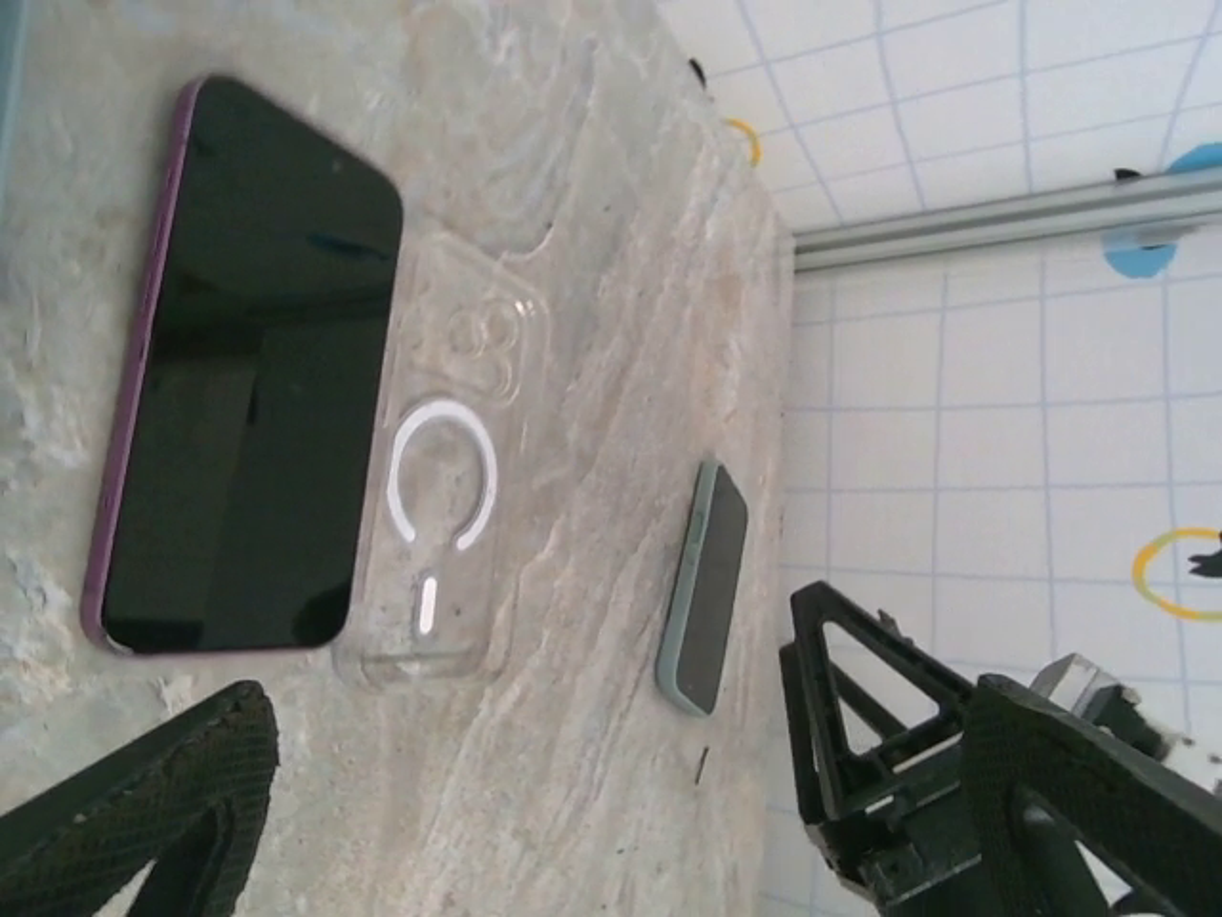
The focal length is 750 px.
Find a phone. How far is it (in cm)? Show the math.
Position in the image: (231, 501)
Endpoints: (206, 651), (299, 118)
Span in the image = √((299 - 206)² + (651 - 118)²) = 541 px
Physical span ≈ 14.5 cm
Distance = focal length × physical span / span in the image = 750 × 14.5 / 541 = 20.1 cm
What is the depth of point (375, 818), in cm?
24.0
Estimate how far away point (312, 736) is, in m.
0.22
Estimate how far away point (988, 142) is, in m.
0.56
